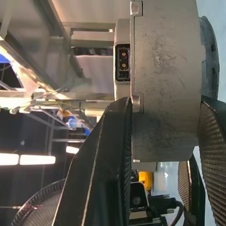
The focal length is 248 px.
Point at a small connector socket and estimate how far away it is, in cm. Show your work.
Pixel: (123, 60)
Edges: (122, 44), (122, 82)
Span in the image = 82 - 44 = 38 px
Physical span ≈ 1.7 cm
Distance from the camera = focal length · physical span / span in the image = 248 · 1.7 / 38 = 11.1 cm
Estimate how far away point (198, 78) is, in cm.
9.0
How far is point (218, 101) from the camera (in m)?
0.09
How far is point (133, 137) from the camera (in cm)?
9.7
